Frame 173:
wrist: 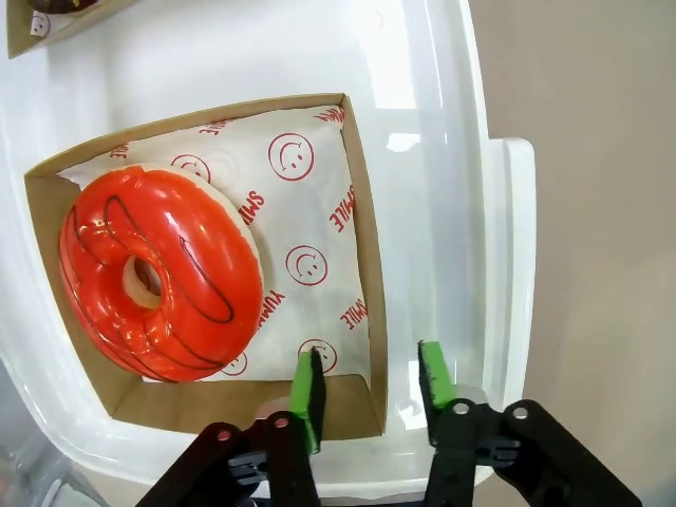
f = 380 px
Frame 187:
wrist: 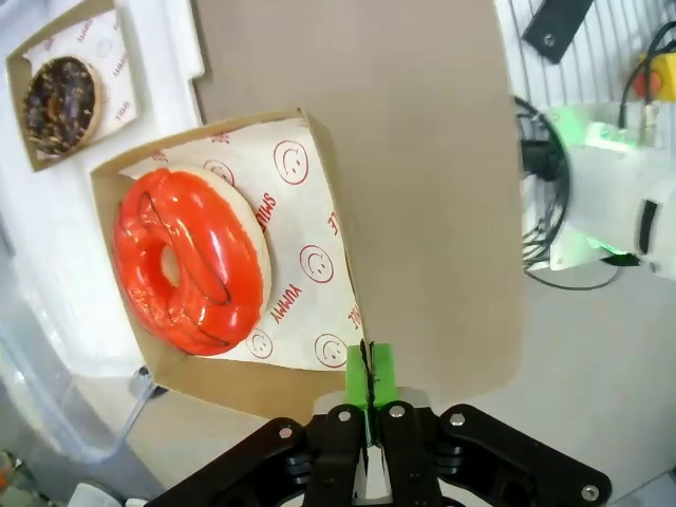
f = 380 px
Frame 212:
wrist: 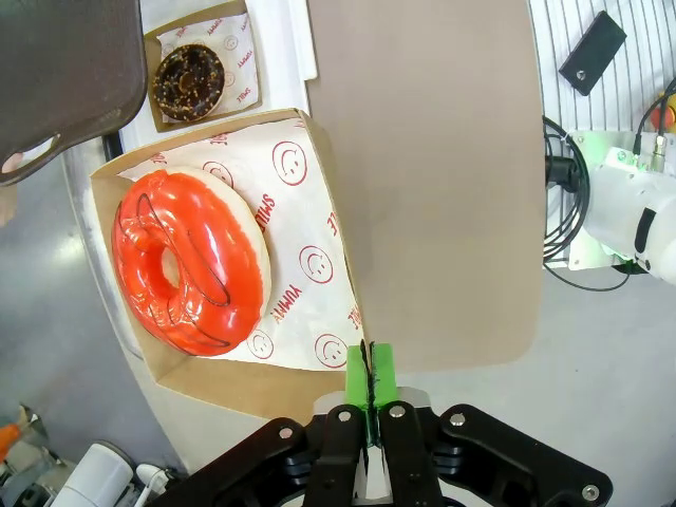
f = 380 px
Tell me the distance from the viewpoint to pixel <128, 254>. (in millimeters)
160mm.
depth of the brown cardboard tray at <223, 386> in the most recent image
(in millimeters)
204mm.
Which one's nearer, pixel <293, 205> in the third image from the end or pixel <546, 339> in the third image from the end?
Pixel <293, 205> in the third image from the end.
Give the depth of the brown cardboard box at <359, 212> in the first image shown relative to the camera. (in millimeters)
137mm.
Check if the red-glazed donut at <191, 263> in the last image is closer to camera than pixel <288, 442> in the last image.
No.
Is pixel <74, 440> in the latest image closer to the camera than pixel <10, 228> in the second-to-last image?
No.
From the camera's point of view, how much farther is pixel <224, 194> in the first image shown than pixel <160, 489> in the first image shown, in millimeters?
63mm.
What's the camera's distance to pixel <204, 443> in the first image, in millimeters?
98mm.
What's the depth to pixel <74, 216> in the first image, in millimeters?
124mm.
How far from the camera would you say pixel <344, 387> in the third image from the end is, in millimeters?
167mm.
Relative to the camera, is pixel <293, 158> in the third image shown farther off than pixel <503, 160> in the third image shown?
No.
